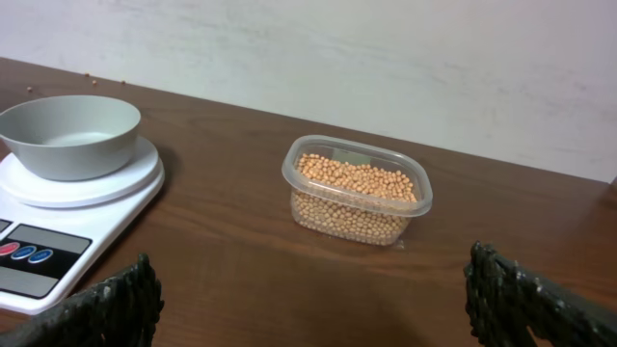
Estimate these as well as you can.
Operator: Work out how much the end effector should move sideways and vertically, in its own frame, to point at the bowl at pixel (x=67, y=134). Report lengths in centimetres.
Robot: 26.9 centimetres left and 3.6 centimetres down
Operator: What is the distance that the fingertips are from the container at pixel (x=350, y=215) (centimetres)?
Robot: 22.6 centimetres
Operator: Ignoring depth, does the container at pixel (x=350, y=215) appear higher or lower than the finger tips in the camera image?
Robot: higher
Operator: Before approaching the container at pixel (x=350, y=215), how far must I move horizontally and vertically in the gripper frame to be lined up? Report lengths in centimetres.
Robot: 4.4 centimetres right and 10.0 centimetres down
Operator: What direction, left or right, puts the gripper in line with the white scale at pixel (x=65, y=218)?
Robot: left
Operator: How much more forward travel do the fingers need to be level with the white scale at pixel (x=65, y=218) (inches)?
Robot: 6.4 inches
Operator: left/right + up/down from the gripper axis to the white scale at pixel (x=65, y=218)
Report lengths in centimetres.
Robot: 21.7 centimetres left and 8.2 centimetres down
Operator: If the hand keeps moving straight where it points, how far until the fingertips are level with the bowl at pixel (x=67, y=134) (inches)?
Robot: 10.3 inches
